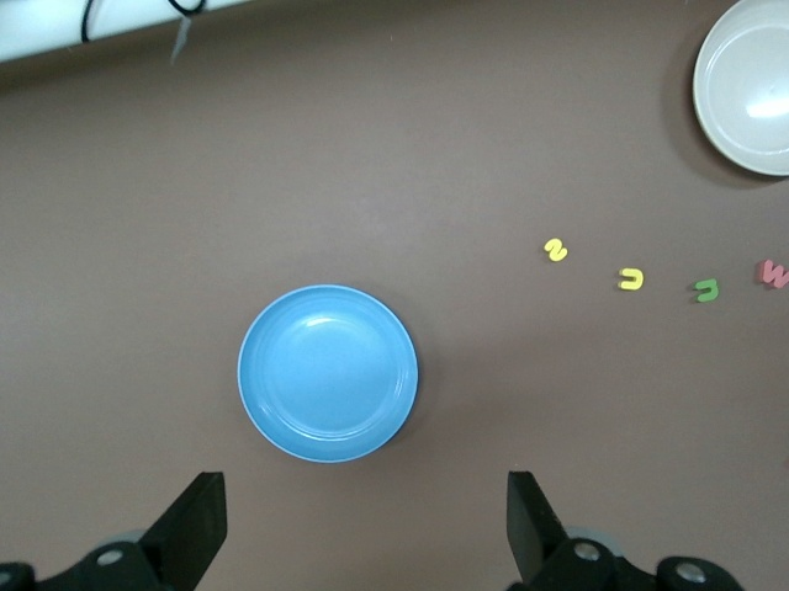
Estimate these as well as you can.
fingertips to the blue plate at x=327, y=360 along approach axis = 14.7 in
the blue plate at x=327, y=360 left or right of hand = left
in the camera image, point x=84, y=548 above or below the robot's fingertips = below
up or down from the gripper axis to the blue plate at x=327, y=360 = down
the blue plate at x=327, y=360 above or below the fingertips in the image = above
